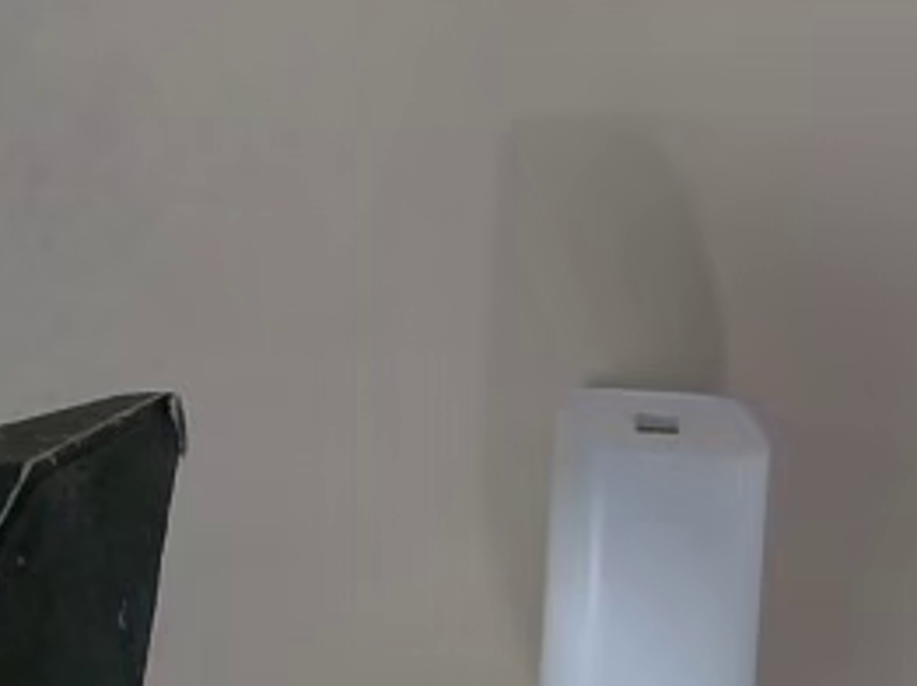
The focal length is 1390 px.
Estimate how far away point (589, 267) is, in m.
0.175
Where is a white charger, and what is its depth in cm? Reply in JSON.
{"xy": [663, 474], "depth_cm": 15.3}
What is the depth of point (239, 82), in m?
0.173
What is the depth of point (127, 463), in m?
0.093
